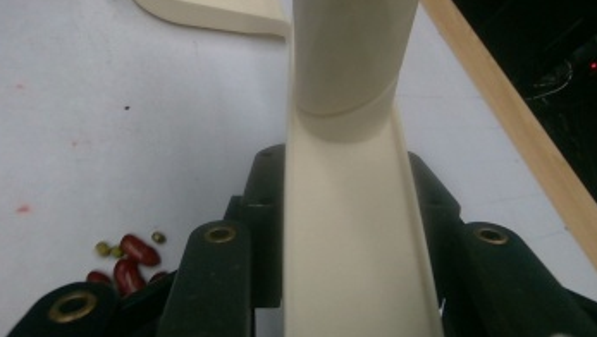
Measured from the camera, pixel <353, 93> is 8.7 cm away.
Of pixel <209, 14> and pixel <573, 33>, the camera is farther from pixel <573, 33>.
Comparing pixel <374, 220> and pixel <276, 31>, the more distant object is pixel <276, 31>.
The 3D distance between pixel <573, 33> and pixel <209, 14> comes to 159.1 cm.
